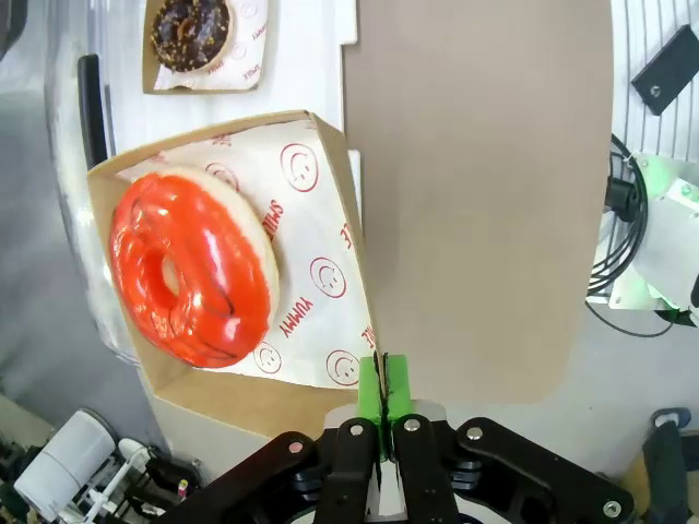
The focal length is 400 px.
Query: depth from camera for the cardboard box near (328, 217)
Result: The cardboard box near (328, 217) sits about 14.3 centimetres away.
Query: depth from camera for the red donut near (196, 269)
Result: The red donut near (196, 269) sits about 13.4 centimetres away.
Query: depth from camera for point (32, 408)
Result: Point (32, 408) sits about 264.2 centimetres away.
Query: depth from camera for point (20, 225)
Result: Point (20, 225) sits about 172.3 centimetres away.
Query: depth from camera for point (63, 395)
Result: Point (63, 395) sits about 232.6 centimetres away.
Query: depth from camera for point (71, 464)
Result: Point (71, 464) sits about 189.4 centimetres away.
